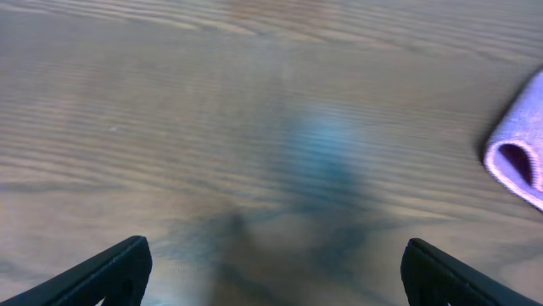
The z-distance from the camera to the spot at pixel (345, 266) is 0.19 m.
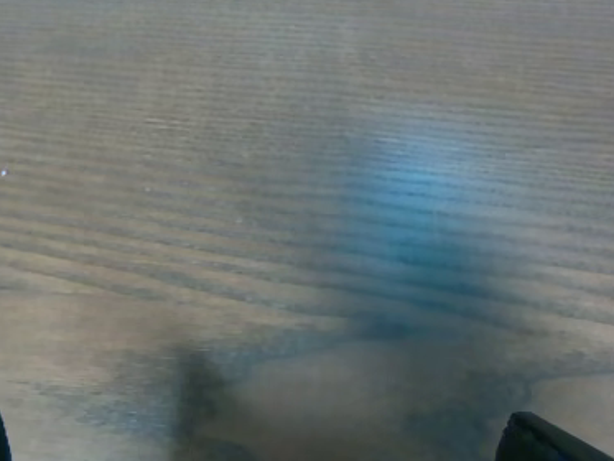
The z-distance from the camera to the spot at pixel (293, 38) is 0.25 m.
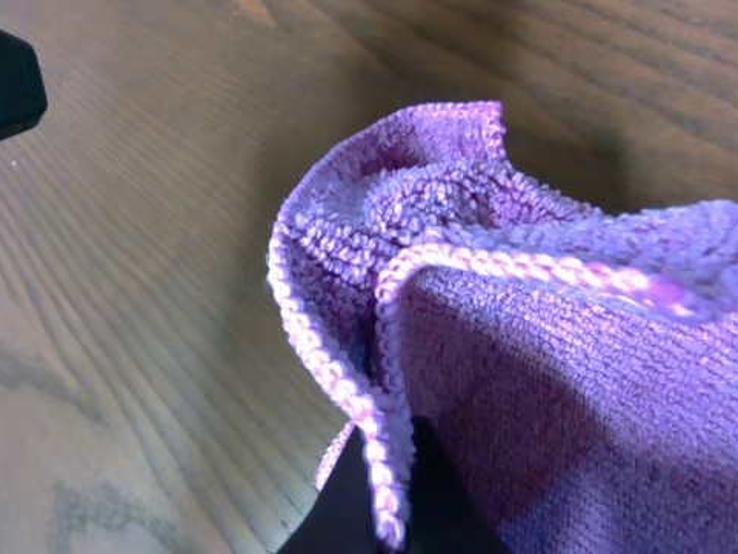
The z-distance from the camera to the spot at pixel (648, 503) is 0.12 m.
